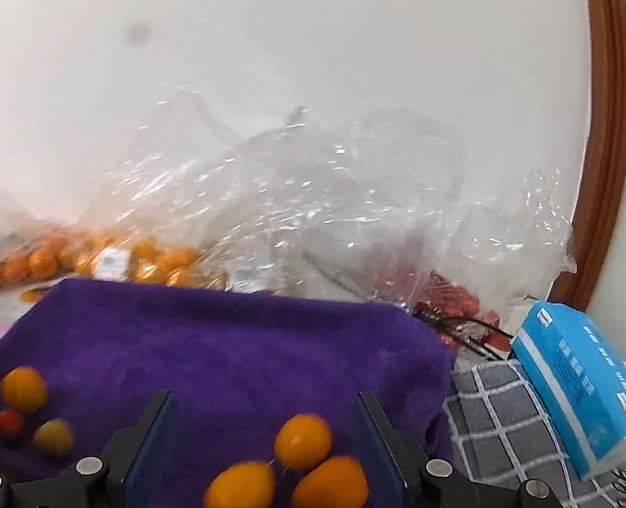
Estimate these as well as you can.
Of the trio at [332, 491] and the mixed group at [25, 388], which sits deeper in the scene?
The mixed group.
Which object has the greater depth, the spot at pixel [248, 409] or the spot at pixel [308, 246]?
The spot at pixel [308, 246].
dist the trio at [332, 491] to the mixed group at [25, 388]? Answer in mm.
208 millimetres.
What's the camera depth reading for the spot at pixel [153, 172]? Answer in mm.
352 millimetres.
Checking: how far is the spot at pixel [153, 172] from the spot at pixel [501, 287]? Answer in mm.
412 millimetres.
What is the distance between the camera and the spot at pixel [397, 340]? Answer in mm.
269 millimetres.
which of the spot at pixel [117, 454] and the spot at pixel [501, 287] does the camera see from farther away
The spot at pixel [501, 287].
